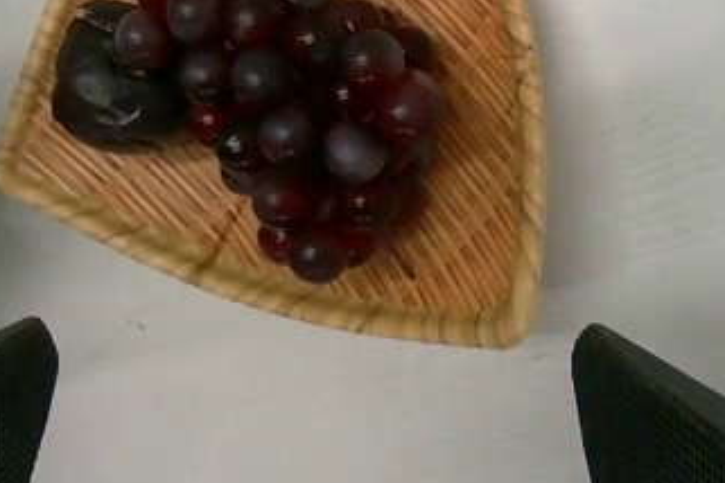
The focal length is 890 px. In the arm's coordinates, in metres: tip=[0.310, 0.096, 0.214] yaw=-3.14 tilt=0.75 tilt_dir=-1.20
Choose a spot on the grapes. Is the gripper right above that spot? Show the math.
Grapes: pixel (281, 95)
Spot straight below the gripper: (485, 205)
Gap right in the picture ≈ -0.058 m
Gap up in the picture ≈ 0.036 m
Picture right, in the arm's axes = (cos(yaw), sin(yaw)) = (cos(-3.14), sin(-3.14)) = (-1.000, -0.002)
Picture up, in the arm's axes = (-sin(yaw), cos(yaw)) = (0.002, -1.000)
Move = gap right · picture right + gap up · picture up = -0.058 · (-1.000, -0.002) + 0.036 · (0.002, -1.000) = (0.058, -0.036) m
Target = tip + move = (0.310, 0.096) + (0.058, -0.036) = (0.368, 0.060) m
Length of the move = √(0.058² + (-0.036)²) = 0.068 m
Lined up (within 0.02 m)? 0.068 ≥ 0.02, so no
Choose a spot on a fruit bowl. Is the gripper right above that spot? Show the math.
Fruit bowl: pixel (495, 28)
Spot straight below the gripper: (485, 205)
Gap right in the picture ≈ 0.000 m
Gap up in the picture ≈ 0.059 m
Picture right, in the arm's axes = (cos(yaw), sin(yaw)) = (cos(-3.14), sin(-3.14)) = (-1.000, -0.002)
Picture up, in the arm's axes = (-sin(yaw), cos(yaw)) = (0.002, -1.000)
Move = gap right · picture right + gap up · picture up = 0.000 · (-1.000, -0.002) + 0.059 · (0.002, -1.000) = (0.000, -0.059) m
Target = tip + move = (0.310, 0.096) + (0.000, -0.059) = (0.310, 0.037) m
Length of the move = √(0.000² + (-0.059)²) = 0.059 m
Lined up (within 0.02 m)? 0.059 ≥ 0.02, so no
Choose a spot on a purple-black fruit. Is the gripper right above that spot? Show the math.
Purple-black fruit: pixel (111, 95)
Spot straight below the gripper: (485, 205)
Gap right in the picture ≈ -0.125 m
Gap up in the picture ≈ 0.035 m
Picture right, in the arm's axes = (cos(yaw), sin(yaw)) = (cos(-3.14), sin(-3.14)) = (-1.000, -0.002)
Picture up, in the arm's axes = (-sin(yaw), cos(yaw)) = (0.002, -1.000)
Move = gap right · picture right + gap up · picture up = -0.125 · (-1.000, -0.002) + 0.035 · (0.002, -1.000) = (0.125, -0.035) m
Target = tip + move = (0.310, 0.096) + (0.125, -0.035) = (0.435, 0.061) m
Length of the move = √(0.125² + (-0.035)²) = 0.130 m
Lined up (within 0.02 m)? 0.130 ≥ 0.02, so no
